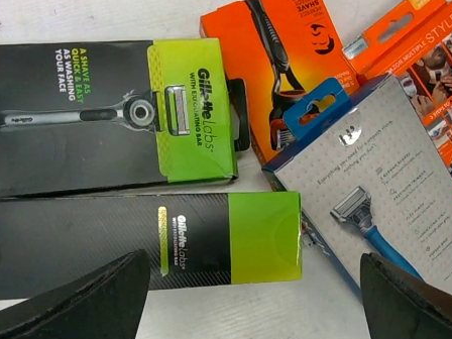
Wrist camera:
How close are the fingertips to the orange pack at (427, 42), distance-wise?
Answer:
Approx. 26.7 centimeters.
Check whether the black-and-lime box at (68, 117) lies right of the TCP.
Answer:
No.
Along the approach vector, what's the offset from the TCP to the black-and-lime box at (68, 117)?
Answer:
Approx. 12.6 centimeters.
